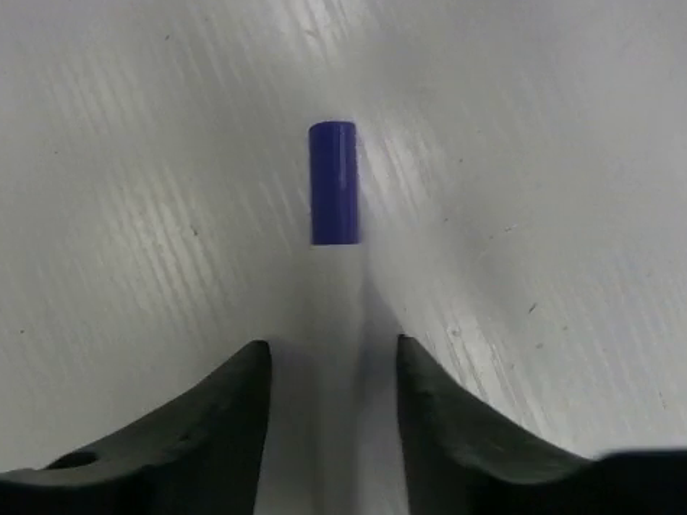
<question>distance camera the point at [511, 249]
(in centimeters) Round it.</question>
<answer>15 cm</answer>
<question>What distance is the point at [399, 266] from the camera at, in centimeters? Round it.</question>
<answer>15 cm</answer>
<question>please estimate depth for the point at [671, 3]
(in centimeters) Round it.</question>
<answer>15 cm</answer>
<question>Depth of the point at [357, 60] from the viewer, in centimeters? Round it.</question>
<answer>15 cm</answer>
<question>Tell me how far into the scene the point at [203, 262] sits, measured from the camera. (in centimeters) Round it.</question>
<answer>15 cm</answer>
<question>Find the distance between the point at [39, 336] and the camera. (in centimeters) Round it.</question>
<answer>15 cm</answer>
